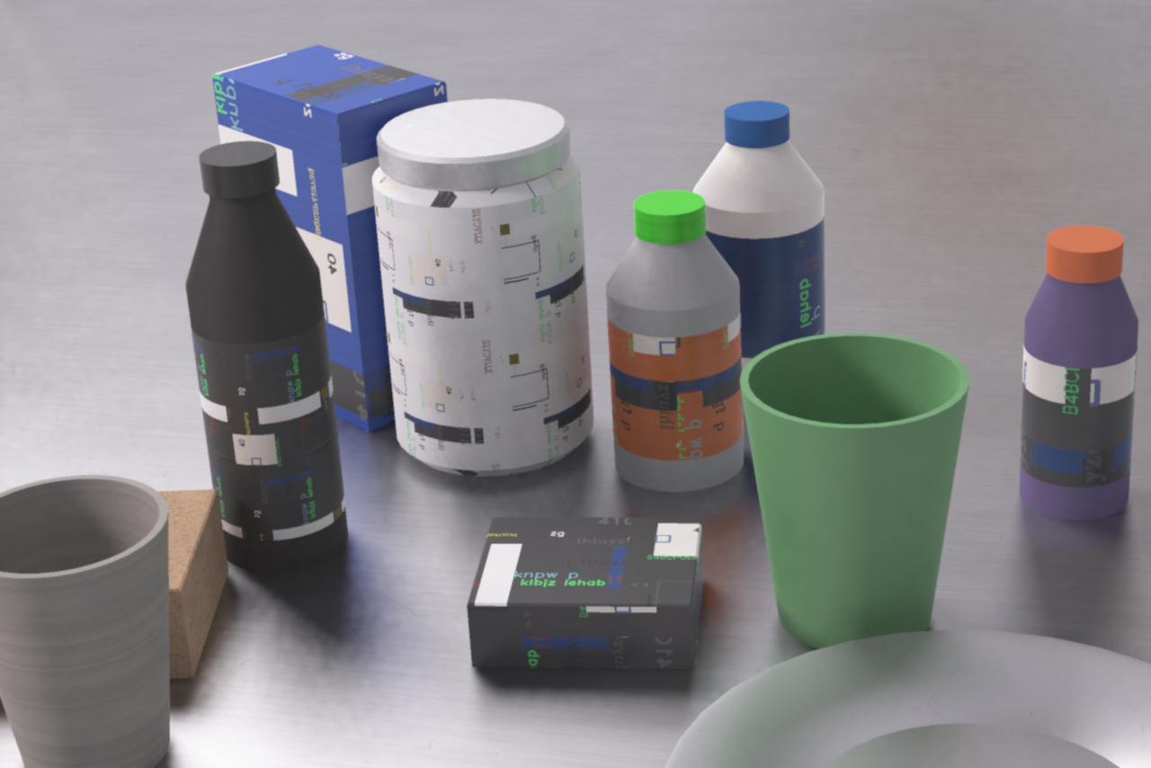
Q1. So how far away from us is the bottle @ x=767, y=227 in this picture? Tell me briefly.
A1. Around 1024 mm.

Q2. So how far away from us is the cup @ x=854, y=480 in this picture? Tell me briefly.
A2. Around 799 mm.

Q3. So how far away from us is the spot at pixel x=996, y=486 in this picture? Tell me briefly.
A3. Around 955 mm.

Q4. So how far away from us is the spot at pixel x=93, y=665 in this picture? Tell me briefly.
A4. Around 760 mm.

